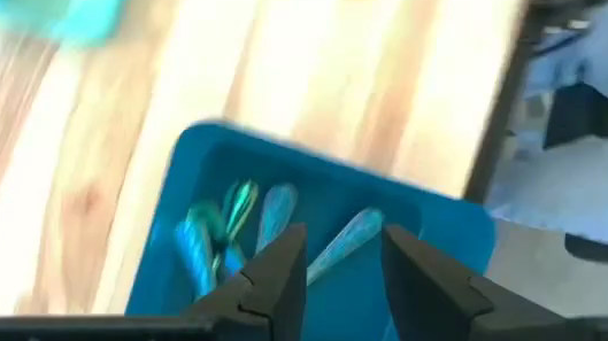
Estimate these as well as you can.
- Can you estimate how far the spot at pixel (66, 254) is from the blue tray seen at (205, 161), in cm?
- about 10.4 cm
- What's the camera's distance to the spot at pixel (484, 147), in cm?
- about 27.8 cm
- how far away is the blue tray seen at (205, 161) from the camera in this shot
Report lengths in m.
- about 0.242 m
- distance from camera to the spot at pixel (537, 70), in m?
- about 0.277 m
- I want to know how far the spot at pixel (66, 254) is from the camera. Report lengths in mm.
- about 234 mm
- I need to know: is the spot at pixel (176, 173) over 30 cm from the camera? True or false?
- false
